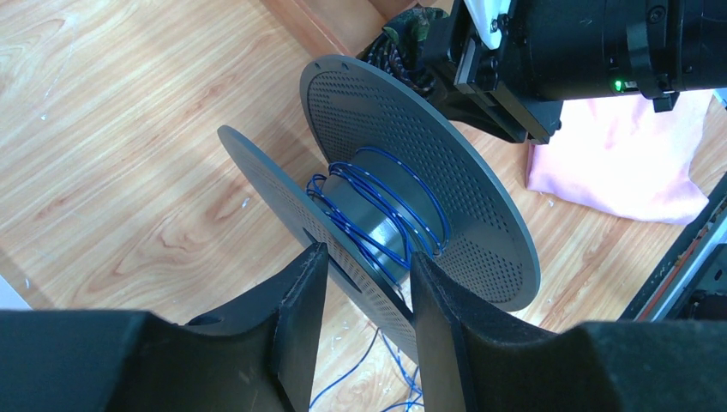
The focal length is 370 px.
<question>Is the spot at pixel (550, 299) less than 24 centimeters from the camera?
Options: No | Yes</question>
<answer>No</answer>
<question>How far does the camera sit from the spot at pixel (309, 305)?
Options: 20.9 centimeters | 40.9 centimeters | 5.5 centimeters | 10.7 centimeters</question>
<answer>10.7 centimeters</answer>
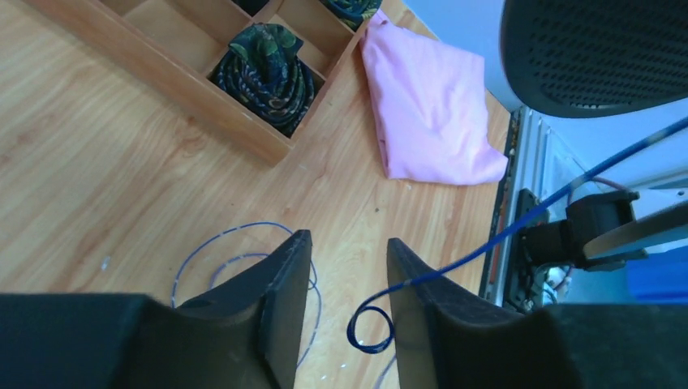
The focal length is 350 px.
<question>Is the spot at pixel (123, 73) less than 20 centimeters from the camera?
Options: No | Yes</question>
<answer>No</answer>
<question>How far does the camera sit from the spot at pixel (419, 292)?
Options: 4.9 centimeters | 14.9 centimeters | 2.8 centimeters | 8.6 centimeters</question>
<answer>8.6 centimeters</answer>
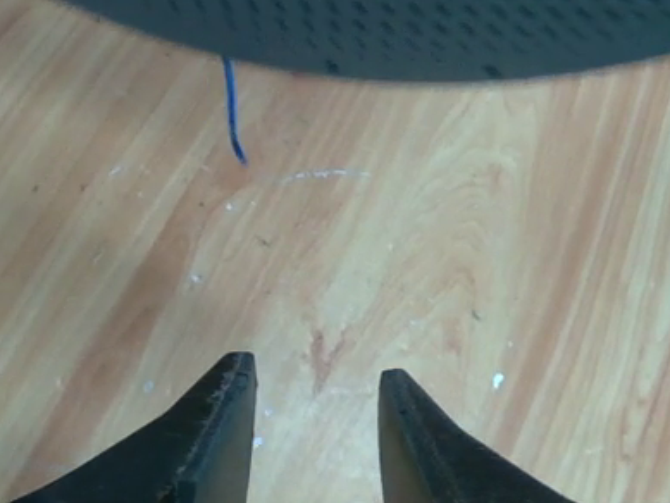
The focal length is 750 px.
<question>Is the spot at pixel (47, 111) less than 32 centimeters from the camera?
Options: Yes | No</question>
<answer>Yes</answer>
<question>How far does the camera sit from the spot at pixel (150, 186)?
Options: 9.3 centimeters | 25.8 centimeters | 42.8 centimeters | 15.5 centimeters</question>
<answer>25.8 centimeters</answer>
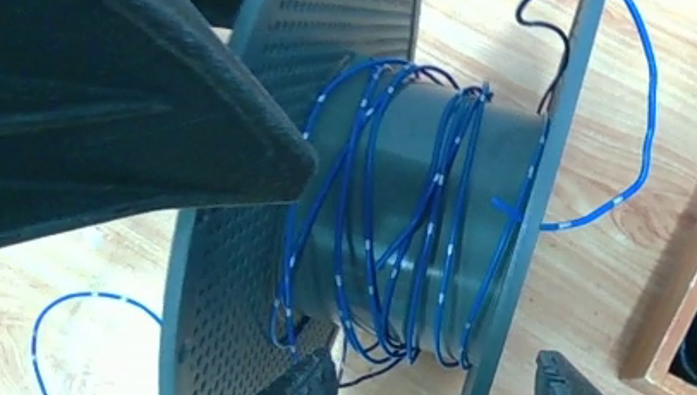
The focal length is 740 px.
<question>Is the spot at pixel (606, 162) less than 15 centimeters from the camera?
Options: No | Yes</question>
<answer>No</answer>
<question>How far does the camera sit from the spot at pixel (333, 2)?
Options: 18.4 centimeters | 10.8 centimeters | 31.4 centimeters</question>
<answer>18.4 centimeters</answer>
